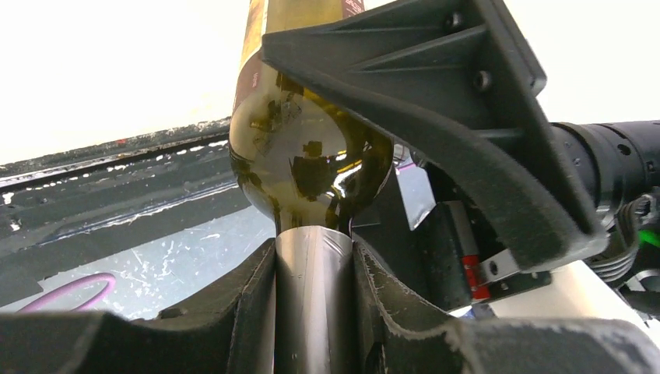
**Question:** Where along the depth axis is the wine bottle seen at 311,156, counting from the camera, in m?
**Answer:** ~0.118 m

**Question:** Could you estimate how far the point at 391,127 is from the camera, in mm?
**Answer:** ~110 mm

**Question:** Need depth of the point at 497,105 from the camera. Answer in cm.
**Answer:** ~10.8 cm

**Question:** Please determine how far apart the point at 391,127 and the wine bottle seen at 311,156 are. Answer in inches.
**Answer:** ~1.1 in

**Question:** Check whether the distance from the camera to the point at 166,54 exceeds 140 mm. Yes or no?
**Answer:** Yes

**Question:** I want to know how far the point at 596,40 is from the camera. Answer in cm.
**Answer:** ~53.8 cm

